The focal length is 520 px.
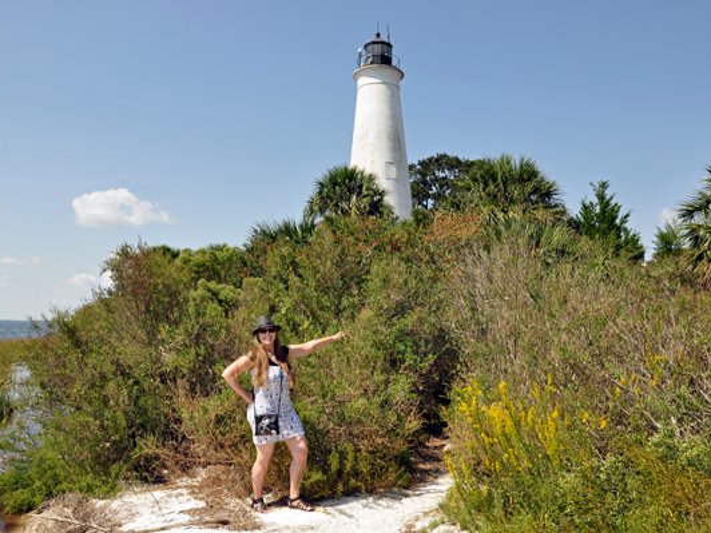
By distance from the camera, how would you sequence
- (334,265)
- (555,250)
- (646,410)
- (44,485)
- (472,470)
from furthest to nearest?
(555,250), (334,265), (44,485), (472,470), (646,410)

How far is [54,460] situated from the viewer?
17.6 ft

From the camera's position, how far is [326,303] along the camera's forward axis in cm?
733

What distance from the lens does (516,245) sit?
8833 mm

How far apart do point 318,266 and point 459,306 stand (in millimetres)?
2168

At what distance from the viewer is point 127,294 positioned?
23.6ft

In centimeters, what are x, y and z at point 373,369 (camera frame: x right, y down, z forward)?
(21, 119, 597)

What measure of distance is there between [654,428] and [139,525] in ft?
14.0

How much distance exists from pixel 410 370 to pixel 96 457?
3.63 meters

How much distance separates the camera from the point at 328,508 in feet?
15.0

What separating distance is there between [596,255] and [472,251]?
7.92 ft

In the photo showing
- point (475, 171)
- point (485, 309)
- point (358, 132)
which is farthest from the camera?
point (358, 132)

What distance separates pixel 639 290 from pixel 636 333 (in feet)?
10.2

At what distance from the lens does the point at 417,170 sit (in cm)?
3676

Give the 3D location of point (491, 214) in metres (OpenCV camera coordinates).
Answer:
(3.36, -1.29, 12.87)

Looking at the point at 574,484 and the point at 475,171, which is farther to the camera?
the point at 475,171

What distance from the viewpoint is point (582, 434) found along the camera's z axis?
346 cm

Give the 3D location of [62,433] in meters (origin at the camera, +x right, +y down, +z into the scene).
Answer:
(-3.13, 1.78, 5.46)

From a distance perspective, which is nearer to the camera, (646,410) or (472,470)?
(646,410)

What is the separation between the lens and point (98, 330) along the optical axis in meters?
7.30

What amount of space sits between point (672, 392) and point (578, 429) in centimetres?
85

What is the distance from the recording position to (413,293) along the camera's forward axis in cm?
741

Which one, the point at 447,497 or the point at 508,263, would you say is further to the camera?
the point at 508,263
